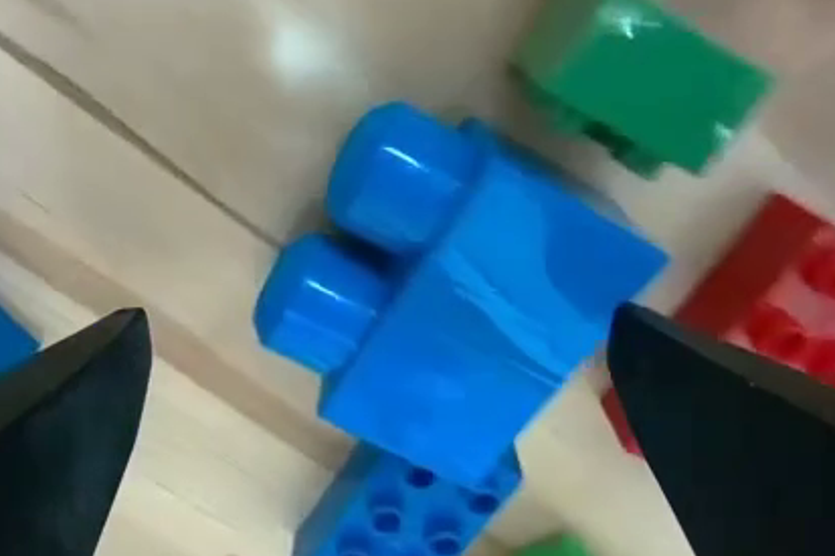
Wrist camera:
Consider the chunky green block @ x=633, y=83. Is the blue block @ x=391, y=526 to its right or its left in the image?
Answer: left
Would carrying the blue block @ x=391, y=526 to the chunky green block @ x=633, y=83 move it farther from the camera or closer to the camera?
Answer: closer
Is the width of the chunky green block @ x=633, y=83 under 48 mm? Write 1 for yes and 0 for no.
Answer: 1
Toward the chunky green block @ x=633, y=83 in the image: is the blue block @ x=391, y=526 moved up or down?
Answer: up
